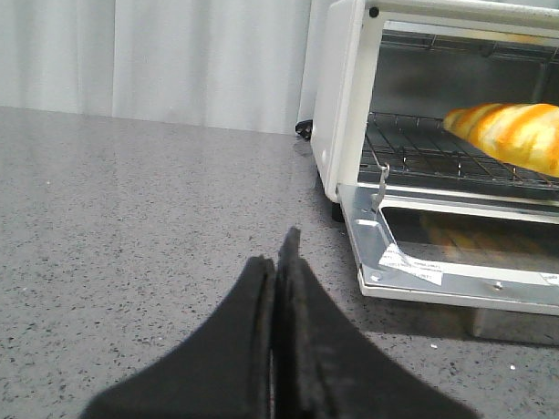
less depth (the spot at pixel (231,291) vs the spot at pixel (167,48)): the spot at pixel (231,291)
distance camera to the spot at pixel (257,105): 76.0 cm
the spot at pixel (547,219)/the spot at pixel (335,8) farther from lens: the spot at pixel (335,8)
the spot at pixel (440,81) depth value: 61.6 cm
depth at the spot at pixel (299,362): 7.5 cm
